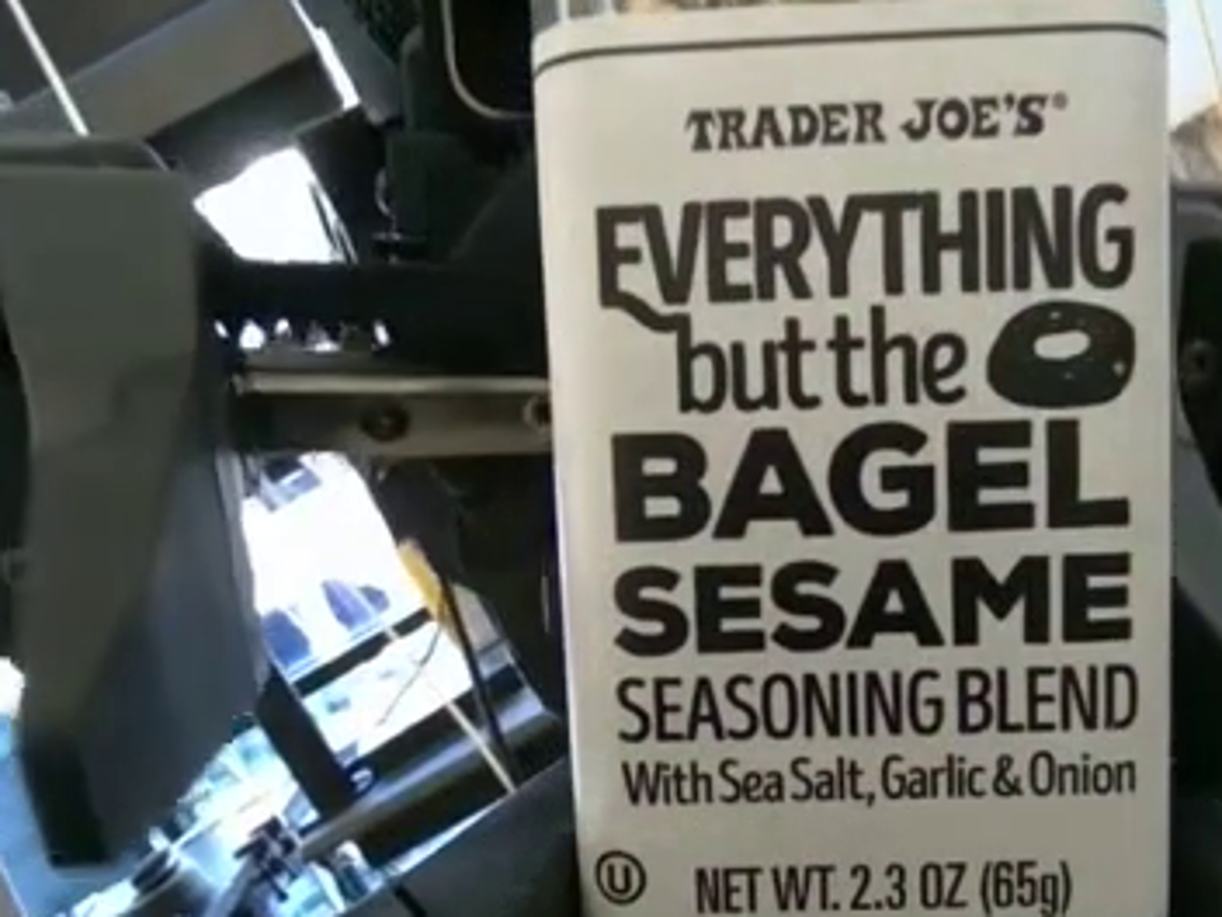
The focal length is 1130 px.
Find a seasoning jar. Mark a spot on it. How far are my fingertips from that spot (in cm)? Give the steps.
Where the fingertips would meet: at (847, 798), depth ~ 11.0 cm
Seasoning jar: at (859, 196), depth ~ 7.5 cm
Forward = object depth - fingertip depth = 7.5 - 11.0 = -3.5 cm
Right of the fingertips ~ -0.2 cm
Down from the fingertips ~ -4.6 cm
Total distance = sqrt(forward**2 + right**2 + down**2) = sqrt((-3.5)**2 + (-0.2)**2 + (-4.6)**2) = 5.8 cm
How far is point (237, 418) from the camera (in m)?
0.130
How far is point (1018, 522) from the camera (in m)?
0.078
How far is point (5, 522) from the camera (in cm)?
12.6
